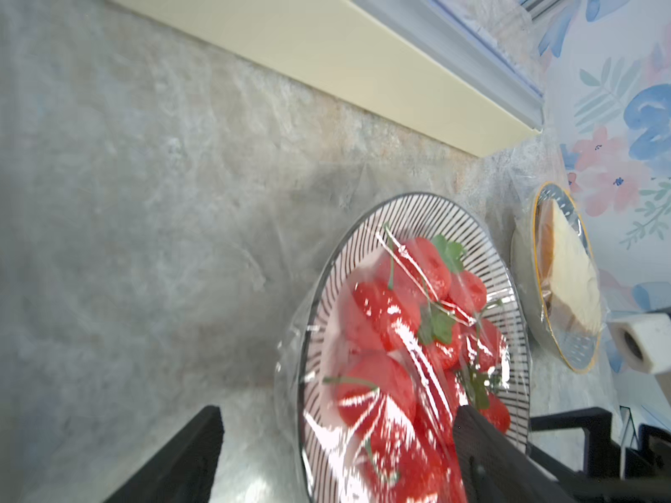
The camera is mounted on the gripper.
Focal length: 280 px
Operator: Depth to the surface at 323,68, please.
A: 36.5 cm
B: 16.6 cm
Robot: B
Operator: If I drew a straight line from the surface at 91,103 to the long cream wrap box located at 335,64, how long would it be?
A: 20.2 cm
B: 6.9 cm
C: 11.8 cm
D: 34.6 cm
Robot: C
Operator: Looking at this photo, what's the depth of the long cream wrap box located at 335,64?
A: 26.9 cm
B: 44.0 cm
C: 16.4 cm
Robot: C
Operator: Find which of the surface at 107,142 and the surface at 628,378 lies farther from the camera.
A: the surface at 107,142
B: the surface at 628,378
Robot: B
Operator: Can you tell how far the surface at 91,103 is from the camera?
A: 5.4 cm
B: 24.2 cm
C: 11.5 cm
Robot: C
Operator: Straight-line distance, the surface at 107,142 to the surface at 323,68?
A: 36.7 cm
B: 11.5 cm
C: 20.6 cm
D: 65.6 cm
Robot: B
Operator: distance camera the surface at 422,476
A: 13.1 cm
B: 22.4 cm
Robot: A
